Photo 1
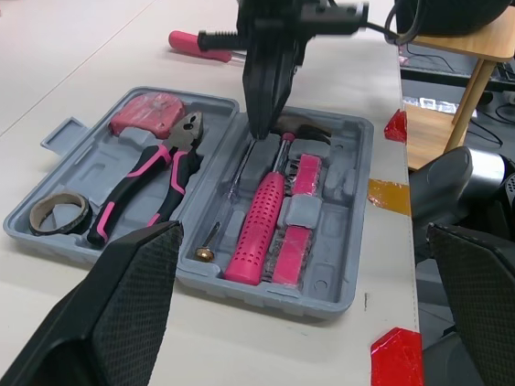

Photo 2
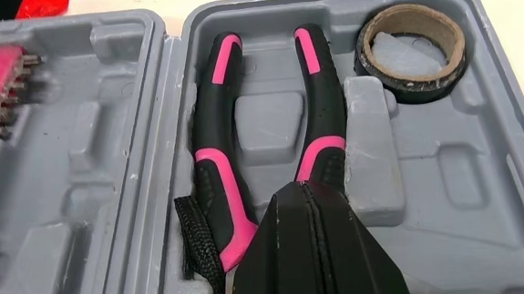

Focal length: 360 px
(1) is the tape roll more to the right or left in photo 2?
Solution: right
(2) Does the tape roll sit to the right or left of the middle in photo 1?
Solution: left
